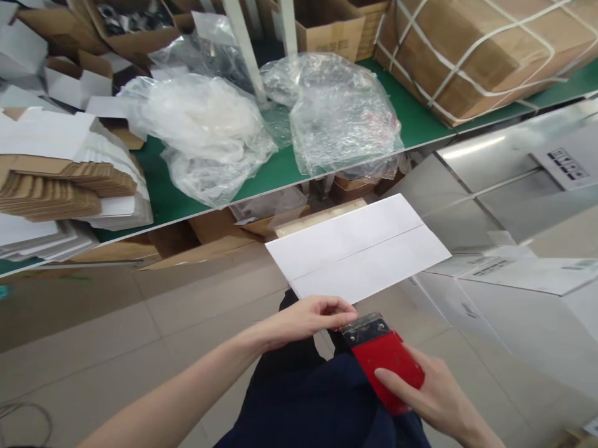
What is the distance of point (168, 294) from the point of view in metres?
1.361

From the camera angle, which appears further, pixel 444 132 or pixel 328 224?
pixel 444 132

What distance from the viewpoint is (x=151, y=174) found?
69.3 cm

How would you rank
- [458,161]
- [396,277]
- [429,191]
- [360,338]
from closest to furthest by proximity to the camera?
[360,338]
[396,277]
[458,161]
[429,191]

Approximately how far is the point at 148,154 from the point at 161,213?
0.258m

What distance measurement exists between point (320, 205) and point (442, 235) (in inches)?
33.89

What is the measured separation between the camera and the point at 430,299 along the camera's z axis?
92.7 cm

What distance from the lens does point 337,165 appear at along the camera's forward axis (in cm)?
63.2

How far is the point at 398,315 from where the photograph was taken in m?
1.183

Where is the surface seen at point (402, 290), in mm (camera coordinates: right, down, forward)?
(623, 525, 1079)

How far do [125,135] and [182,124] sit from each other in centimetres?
27.6

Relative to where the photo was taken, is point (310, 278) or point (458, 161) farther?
point (458, 161)

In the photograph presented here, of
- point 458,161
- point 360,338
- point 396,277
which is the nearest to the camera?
point 360,338

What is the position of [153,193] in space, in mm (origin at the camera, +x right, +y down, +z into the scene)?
(-435, -124, 680)

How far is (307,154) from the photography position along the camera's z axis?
0.626 m

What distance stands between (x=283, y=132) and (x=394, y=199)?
1.574 feet

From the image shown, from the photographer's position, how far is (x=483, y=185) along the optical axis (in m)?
0.626

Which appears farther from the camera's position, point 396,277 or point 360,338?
point 396,277

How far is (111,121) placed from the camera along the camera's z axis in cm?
65.3

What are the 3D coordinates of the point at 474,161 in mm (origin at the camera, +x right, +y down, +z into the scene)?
(677, -320, 650)

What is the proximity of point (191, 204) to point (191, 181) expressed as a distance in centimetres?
17.2

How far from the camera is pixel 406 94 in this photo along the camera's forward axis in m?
0.733

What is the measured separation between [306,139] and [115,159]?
488 mm
